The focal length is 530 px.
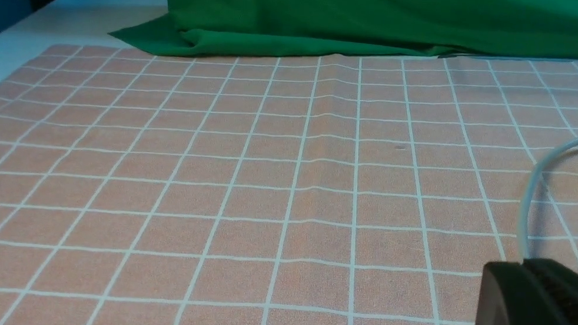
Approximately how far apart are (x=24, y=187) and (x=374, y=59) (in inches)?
14.14

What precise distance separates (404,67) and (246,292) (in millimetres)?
339

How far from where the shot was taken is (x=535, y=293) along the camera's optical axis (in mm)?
98

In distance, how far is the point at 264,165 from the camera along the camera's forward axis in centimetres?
40.8

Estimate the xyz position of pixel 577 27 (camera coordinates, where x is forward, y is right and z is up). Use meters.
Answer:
(0.540, 0.300, 0.140)

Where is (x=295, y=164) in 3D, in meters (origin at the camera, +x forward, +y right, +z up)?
(0.407, 0.005, -0.002)

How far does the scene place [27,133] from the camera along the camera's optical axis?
1.489 ft

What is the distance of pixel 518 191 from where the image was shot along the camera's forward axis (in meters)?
0.372

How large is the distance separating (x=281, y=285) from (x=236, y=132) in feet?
0.587

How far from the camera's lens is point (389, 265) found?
1.030ft

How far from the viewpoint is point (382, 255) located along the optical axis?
32.1 centimetres

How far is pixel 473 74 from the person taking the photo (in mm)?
537

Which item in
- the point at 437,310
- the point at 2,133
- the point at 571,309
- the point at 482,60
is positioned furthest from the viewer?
the point at 482,60

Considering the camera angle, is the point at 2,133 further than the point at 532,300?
Yes

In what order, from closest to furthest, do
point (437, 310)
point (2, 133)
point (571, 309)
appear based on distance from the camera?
point (571, 309) → point (437, 310) → point (2, 133)

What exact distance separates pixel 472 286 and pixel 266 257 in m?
0.122

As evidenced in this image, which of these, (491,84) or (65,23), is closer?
(491,84)

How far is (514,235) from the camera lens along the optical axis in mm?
333

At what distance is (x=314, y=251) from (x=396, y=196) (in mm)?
82

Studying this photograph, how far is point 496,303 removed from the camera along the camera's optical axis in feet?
0.333

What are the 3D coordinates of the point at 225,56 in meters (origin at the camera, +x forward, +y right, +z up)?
(0.582, -0.068, 0.115)

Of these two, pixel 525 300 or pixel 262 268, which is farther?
pixel 262 268

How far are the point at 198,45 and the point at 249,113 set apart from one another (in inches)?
5.48
